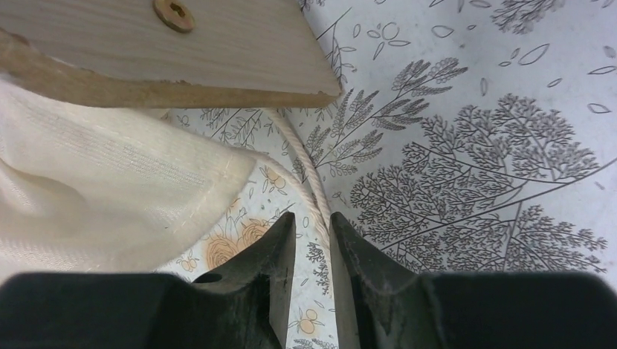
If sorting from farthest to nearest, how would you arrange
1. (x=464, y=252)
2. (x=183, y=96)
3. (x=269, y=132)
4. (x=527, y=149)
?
(x=269, y=132) > (x=464, y=252) > (x=527, y=149) > (x=183, y=96)

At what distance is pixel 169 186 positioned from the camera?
0.10 m

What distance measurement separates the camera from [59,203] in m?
0.11

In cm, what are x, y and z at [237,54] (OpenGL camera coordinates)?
(-2.4, 4.1, -11.1)

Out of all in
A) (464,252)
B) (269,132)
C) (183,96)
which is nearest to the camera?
(183,96)

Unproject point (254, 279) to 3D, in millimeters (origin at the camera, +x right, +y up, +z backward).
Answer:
(-12, -23, -71)

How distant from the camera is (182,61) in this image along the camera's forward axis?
8.8 centimetres

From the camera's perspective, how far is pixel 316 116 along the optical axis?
18.5 centimetres

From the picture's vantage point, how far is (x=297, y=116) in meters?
0.19

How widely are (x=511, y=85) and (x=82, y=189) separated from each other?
0.17 m

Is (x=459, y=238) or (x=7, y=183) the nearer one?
(x=7, y=183)

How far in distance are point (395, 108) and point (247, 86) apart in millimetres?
85

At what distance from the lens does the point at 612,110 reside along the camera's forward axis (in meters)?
0.12

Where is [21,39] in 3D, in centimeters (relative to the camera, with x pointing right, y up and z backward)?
(-5.3, 2.5, -6.1)

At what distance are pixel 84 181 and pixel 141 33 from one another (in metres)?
0.05

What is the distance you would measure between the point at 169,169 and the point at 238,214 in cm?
13.5

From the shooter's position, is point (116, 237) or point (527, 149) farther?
point (527, 149)

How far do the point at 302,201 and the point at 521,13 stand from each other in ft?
0.47

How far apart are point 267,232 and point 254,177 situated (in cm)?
10.6

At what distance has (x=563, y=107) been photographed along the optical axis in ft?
0.42

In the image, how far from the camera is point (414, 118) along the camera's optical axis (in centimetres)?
15.8

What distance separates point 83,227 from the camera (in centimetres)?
10.6
